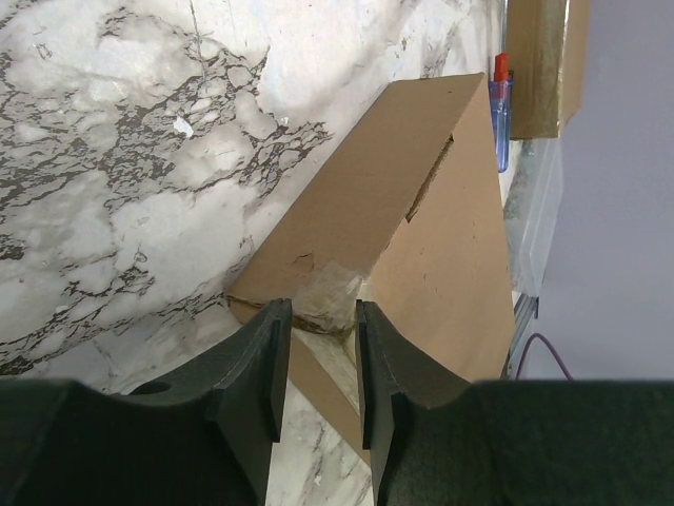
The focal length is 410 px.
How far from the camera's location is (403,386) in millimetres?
73

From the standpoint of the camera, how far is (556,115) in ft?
1.460

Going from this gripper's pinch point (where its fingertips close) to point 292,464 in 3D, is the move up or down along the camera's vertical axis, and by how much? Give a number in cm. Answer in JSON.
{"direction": "down", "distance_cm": 10.0}

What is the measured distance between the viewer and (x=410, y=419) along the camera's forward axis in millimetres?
43

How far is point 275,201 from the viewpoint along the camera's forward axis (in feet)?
0.644

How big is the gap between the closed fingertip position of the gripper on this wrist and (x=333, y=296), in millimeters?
9

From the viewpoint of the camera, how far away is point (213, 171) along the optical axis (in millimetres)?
165

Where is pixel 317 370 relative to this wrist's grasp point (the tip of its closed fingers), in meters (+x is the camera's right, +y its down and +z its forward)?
(-0.003, 0.031, 0.035)

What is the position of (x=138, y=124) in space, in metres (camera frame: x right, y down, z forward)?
(-0.068, -0.045, 0.138)

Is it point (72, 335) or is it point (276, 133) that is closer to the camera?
point (72, 335)

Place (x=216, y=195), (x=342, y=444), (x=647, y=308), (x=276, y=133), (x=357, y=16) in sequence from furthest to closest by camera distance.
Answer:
(x=647, y=308), (x=342, y=444), (x=357, y=16), (x=276, y=133), (x=216, y=195)

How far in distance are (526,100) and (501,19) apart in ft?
0.289

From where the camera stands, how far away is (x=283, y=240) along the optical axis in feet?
0.619

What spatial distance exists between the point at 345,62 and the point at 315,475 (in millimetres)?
247

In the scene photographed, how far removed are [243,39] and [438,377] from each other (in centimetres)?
15.5

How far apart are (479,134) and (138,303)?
0.645 feet

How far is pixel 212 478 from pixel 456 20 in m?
0.379

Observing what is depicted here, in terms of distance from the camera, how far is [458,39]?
13.68 inches

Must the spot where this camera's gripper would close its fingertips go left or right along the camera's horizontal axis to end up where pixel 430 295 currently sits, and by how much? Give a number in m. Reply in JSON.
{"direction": "right", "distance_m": 0.052}

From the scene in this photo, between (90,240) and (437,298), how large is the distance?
16.0 cm

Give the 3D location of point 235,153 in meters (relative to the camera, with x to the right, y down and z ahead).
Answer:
(-0.044, -0.044, 0.173)

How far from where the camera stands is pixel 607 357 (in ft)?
2.622

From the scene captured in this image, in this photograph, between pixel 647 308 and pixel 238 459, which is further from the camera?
pixel 647 308

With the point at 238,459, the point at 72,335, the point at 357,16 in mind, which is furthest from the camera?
the point at 357,16

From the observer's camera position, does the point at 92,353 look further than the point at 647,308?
No

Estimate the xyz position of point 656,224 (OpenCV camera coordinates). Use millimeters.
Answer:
(507, -55, 654)

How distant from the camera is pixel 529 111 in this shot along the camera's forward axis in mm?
457
